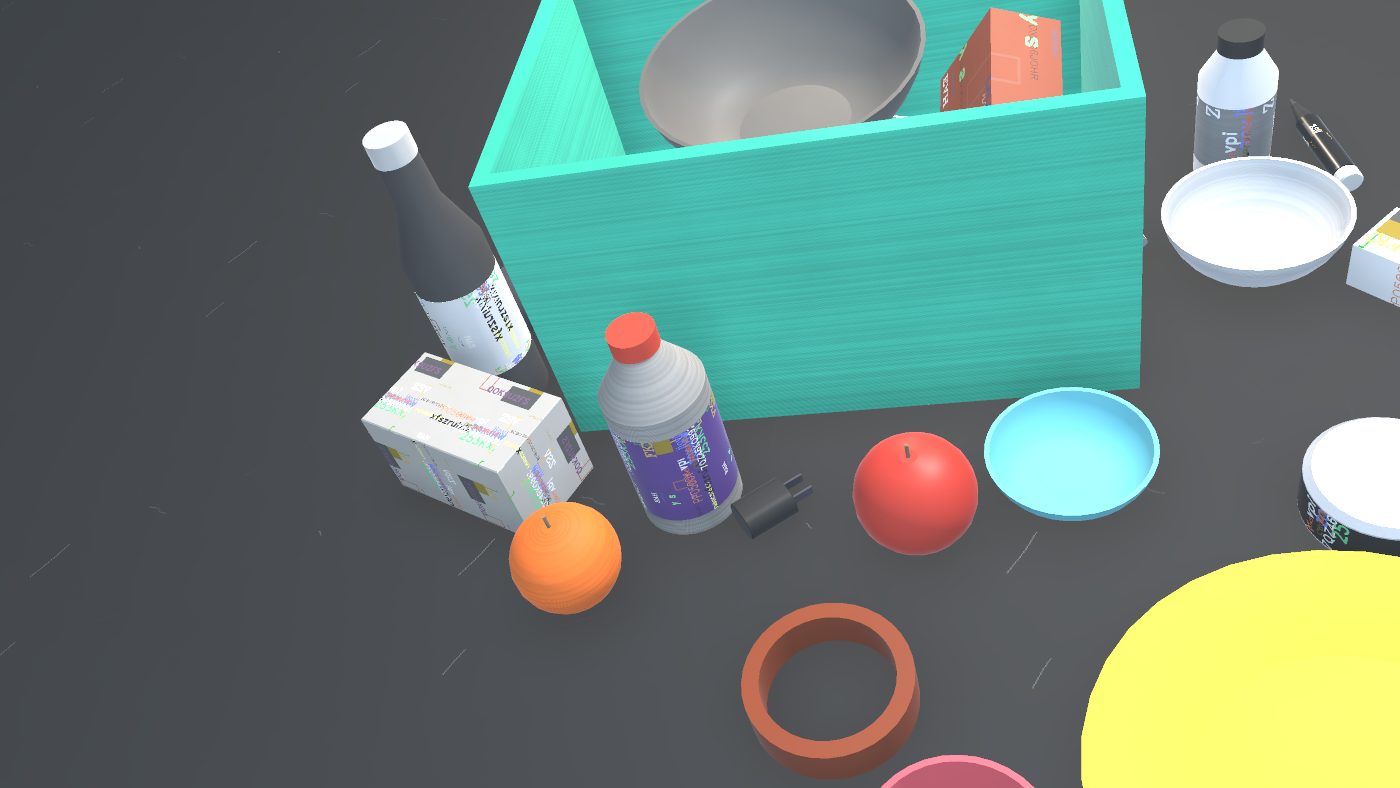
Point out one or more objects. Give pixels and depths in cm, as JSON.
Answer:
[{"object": "box", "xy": [478, 441], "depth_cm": 78.5}, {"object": "bowl", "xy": [1072, 453], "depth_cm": 75.1}]

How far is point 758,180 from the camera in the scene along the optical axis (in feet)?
2.274

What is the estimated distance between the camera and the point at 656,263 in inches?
29.44

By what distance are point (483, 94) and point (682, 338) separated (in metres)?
0.568

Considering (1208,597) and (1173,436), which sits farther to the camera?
(1173,436)

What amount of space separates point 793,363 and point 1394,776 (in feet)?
1.317

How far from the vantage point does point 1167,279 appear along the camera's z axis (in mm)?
839

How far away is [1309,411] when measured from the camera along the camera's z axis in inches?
28.96

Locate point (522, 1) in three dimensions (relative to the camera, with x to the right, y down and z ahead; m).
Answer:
(-0.200, -0.442, 1.372)

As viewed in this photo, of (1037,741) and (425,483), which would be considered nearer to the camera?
(1037,741)

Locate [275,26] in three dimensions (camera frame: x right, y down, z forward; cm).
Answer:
(-51.8, -44.9, 148.6)

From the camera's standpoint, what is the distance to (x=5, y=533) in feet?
3.111

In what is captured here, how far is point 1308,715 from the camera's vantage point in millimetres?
606

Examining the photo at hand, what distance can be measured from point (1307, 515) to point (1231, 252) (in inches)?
9.22

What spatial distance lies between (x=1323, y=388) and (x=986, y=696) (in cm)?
29.4

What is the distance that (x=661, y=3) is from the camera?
89.4 centimetres

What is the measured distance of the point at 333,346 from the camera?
3.324ft
